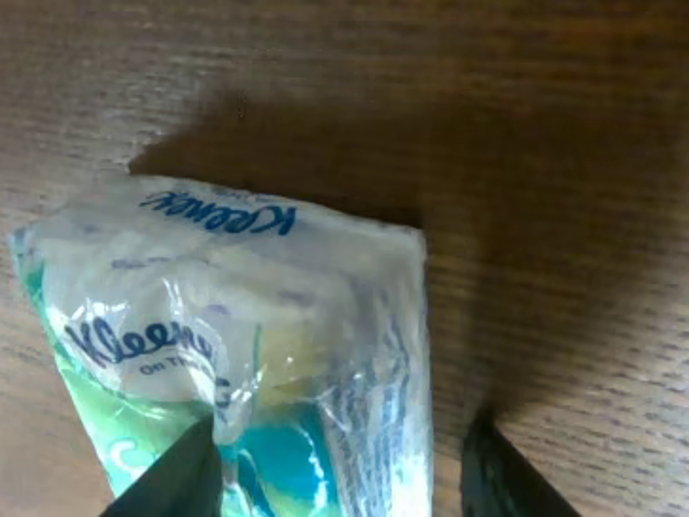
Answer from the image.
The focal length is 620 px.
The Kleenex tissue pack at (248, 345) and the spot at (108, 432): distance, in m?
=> ~0.04 m
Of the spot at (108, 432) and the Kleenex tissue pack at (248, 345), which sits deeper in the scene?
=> The spot at (108, 432) is the farther one.
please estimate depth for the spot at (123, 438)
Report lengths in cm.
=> Depth: 9 cm.
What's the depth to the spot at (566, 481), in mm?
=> I'd say 93 mm.
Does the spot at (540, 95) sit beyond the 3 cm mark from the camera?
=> yes
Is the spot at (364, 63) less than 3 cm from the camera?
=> no
